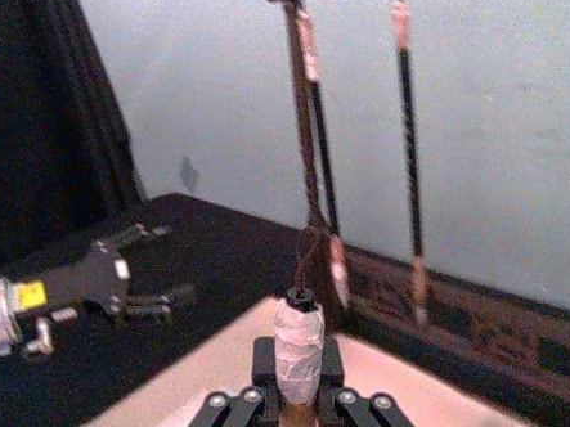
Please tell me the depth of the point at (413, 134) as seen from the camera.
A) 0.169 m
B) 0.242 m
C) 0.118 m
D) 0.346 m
D) 0.346 m
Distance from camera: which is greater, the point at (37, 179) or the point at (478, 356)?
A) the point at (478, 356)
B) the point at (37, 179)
B) the point at (37, 179)
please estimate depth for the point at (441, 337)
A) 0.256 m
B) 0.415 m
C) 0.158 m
B) 0.415 m
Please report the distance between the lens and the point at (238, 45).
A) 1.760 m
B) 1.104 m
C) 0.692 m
C) 0.692 m
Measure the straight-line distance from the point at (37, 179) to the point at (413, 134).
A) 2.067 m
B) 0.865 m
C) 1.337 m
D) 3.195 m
B) 0.865 m
